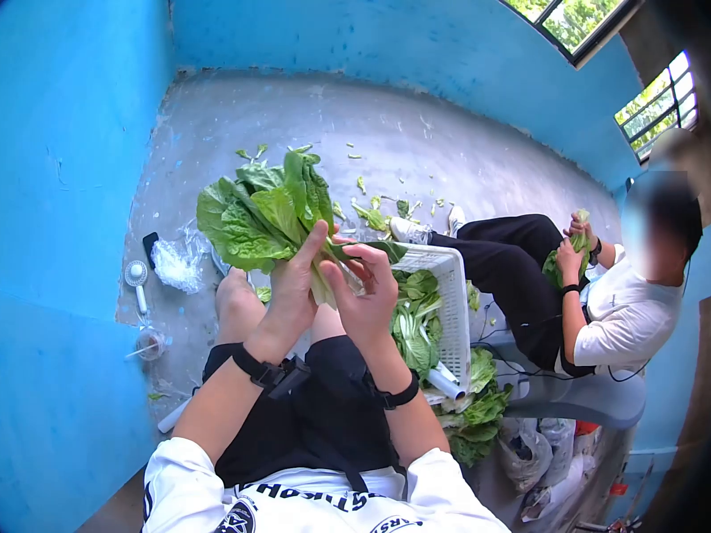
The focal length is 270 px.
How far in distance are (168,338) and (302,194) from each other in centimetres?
86.4

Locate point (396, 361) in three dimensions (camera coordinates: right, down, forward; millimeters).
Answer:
(57, 128, 351)

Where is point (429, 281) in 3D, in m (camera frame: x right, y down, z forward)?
(0.304, 0.059, 1.091)

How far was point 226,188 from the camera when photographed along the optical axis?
324 millimetres

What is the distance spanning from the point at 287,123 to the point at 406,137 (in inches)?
27.27

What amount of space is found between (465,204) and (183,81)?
1.78m

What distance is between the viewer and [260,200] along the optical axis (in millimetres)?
306

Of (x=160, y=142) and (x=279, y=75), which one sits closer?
(x=160, y=142)

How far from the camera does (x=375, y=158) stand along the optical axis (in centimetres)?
135.1

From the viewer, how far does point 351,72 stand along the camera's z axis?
142.2 cm

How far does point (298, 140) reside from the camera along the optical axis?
1.22 meters

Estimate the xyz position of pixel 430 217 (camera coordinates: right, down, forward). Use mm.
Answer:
(383, -247, 1345)

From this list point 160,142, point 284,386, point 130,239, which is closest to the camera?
point 284,386

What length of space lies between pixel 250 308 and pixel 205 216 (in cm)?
20.6

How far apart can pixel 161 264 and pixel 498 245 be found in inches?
48.83

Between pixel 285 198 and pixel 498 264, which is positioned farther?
pixel 498 264

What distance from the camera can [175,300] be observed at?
2.838ft

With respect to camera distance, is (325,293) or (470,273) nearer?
(325,293)

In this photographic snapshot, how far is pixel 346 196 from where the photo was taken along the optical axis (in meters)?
1.22

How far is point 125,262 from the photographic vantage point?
786 millimetres

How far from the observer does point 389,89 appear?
1566 millimetres

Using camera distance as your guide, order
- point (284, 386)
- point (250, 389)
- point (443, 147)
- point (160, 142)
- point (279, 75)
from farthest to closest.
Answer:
point (443, 147) → point (279, 75) → point (160, 142) → point (284, 386) → point (250, 389)

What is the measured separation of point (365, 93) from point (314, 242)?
158.3cm
